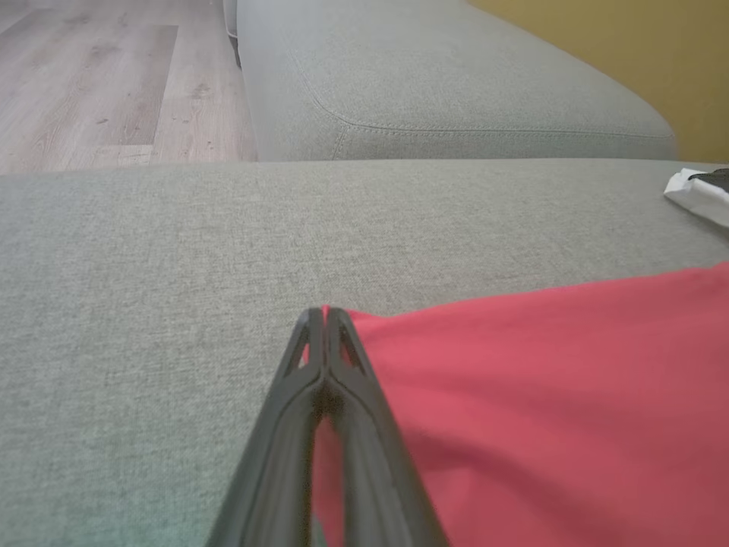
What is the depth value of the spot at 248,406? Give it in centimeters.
Estimated at 11.1 cm.
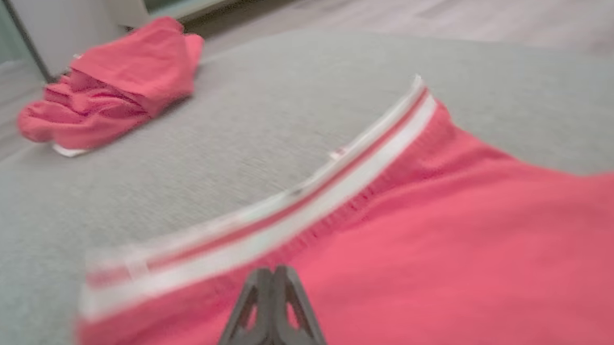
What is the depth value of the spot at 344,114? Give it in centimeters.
Estimated at 26.8 cm.
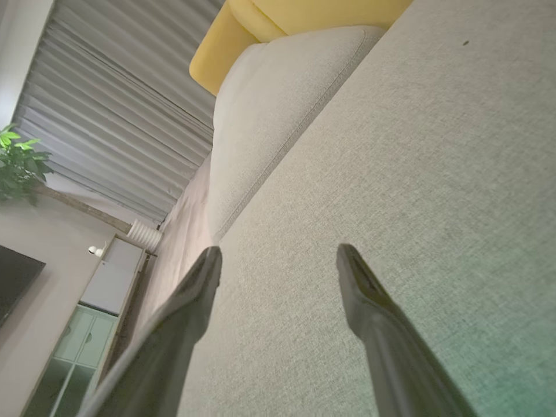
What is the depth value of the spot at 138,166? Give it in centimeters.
Estimated at 371.8 cm.
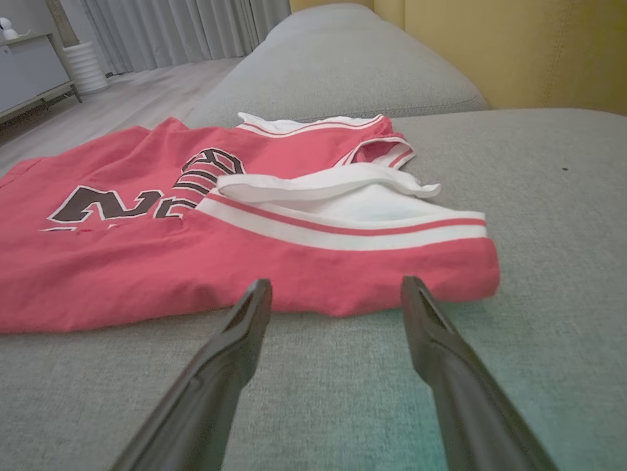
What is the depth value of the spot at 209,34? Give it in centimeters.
Estimated at 332.0 cm.
